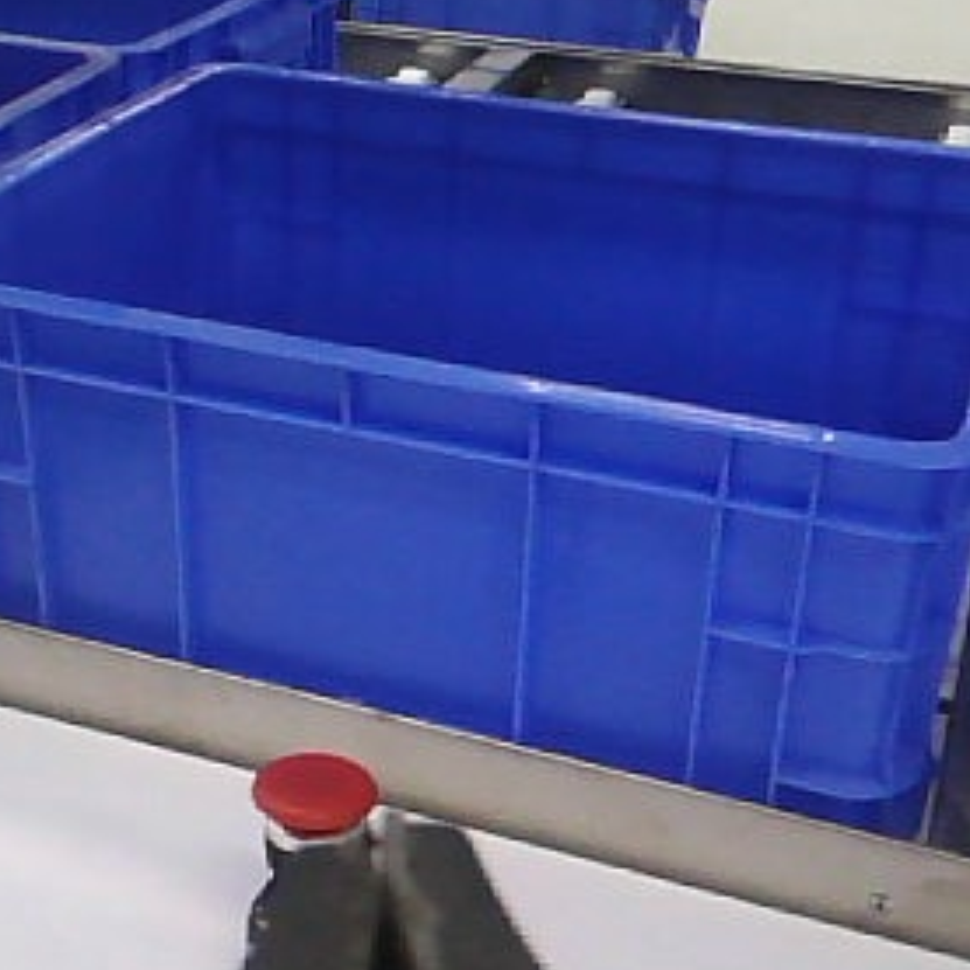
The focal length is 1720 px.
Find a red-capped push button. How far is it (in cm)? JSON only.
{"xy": [316, 796], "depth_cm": 51.9}
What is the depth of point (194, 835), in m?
0.633
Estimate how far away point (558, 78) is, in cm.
142.1
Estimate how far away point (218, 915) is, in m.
0.589
